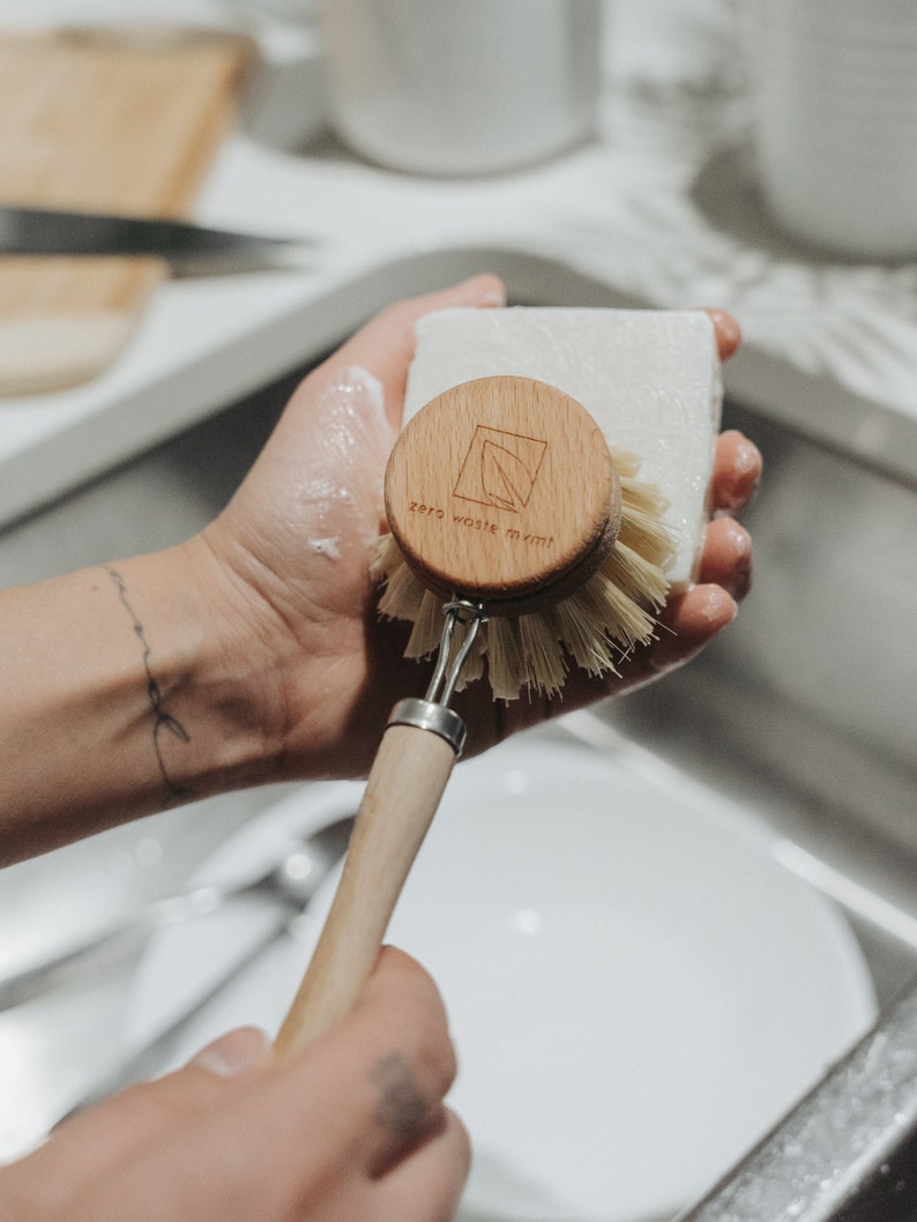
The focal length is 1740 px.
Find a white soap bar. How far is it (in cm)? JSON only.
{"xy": [608, 381], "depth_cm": 42.8}
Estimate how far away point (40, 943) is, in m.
0.565
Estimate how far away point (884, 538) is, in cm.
53.0
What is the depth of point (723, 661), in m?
0.592
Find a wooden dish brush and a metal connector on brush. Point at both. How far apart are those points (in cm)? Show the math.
Wooden dish brush: at (481, 596), depth ≈ 37.1 cm
Metal connector on brush: at (444, 679), depth ≈ 37.5 cm
Difference across the image ≈ 1.9 cm
Depth difference = 37.5 - 37.1 = 0.4 cm
Total distance = √(difference across the image² + depth difference²) = √(1.9² + 0.4²) = 1.9 cm
